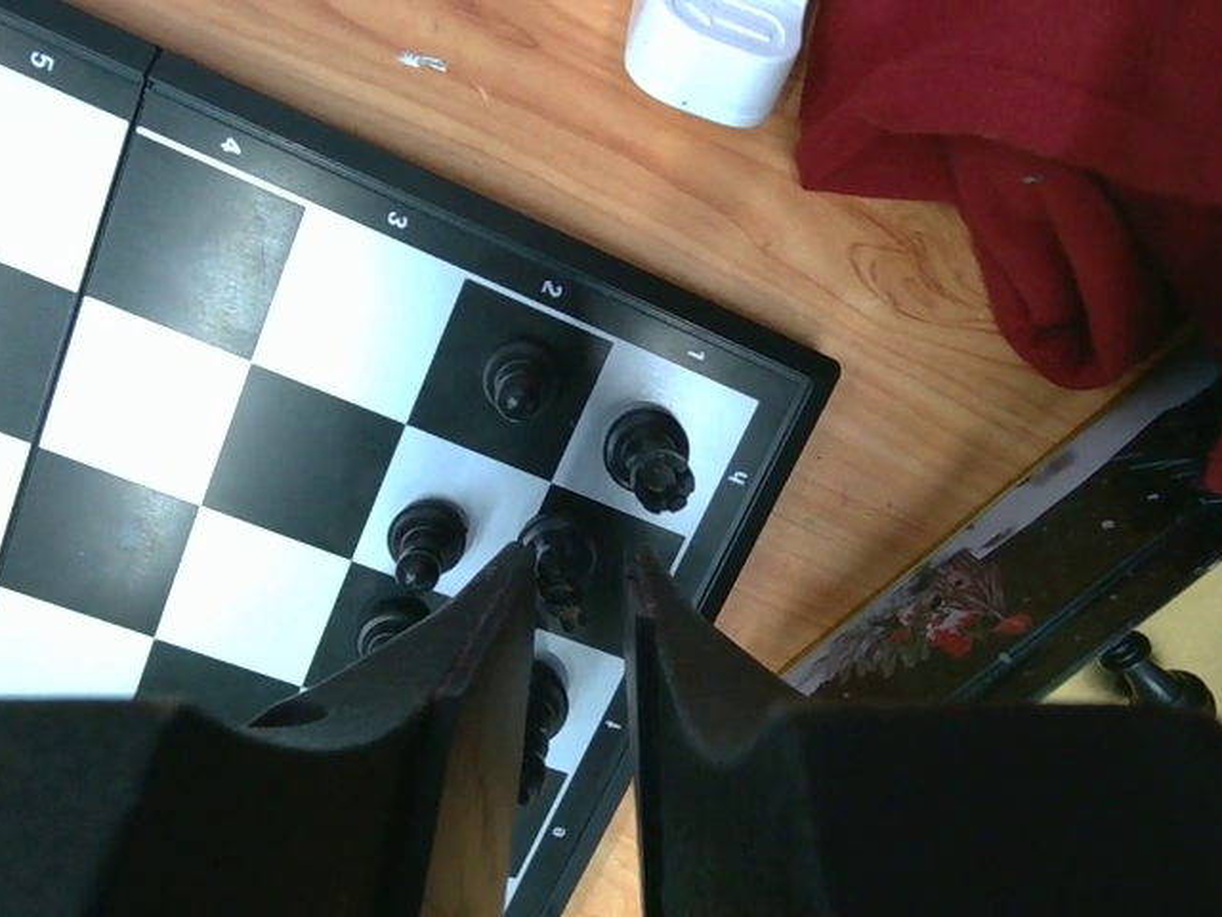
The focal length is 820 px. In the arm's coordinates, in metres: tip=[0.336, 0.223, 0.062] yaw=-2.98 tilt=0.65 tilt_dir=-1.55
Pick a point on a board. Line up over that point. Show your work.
Board: at (165, 306)
Where the gripper would land: (572, 528)
Gap right in the image ≈ -0.076 m
Gap up in the image ≈ 0.045 m
Image right, in the arm's axes = (cos(yaw), sin(yaw)) = (cos(-2.98), sin(-2.98)) = (-0.987, -0.161)
Image up, in the arm's axes = (-sin(yaw), cos(yaw)) = (0.161, -0.987)
Move = gap right × image right + gap up × image up = -0.076 × (-0.987, -0.161) + 0.045 × (0.161, -0.987) = (0.082, -0.032) m
Goal = tip + move = (0.336, 0.223) + (0.082, -0.032) = (0.418, 0.191) m
Distance to move = √(0.082² + (-0.032)²) = 0.088 m
Lined up before moving (within 0.02 m)? 0.088 ≥ 0.02, so no
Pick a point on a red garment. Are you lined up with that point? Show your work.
Red garment: at (1173, 148)
Where the gripper would land: (572, 528)
Gap right in the image ≈ 0.089 m
Gap up in the image ≈ 0.070 m
Image right, in the arm's axes = (cos(yaw), sin(yaw)) = (cos(-2.98), sin(-2.98)) = (-0.987, -0.161)
Image up, in the arm's axes = (-sin(yaw), cos(yaw)) = (0.161, -0.987)
Move = gap right × image right + gap up × image up = 0.089 × (-0.987, -0.161) + 0.070 × (0.161, -0.987) = (-0.077, -0.083) m
Goal = tip + move = (0.336, 0.223) + (-0.077, -0.083) = (0.259, 0.140) m
Distance to move = √((-0.077)² + (-0.083)²) = 0.113 m
Lined up (within 0.02 m)? 0.113 ≥ 0.02, so no
